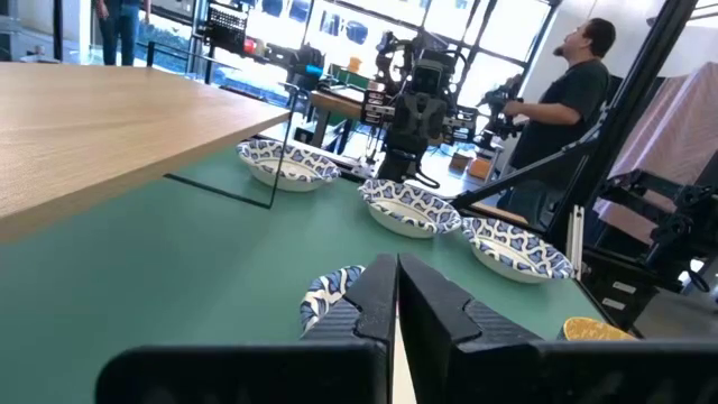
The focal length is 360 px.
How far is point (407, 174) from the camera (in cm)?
80.0
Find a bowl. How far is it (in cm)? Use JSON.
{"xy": [546, 267], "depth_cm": 62.5}
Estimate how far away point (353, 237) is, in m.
0.591
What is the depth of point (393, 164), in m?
0.775
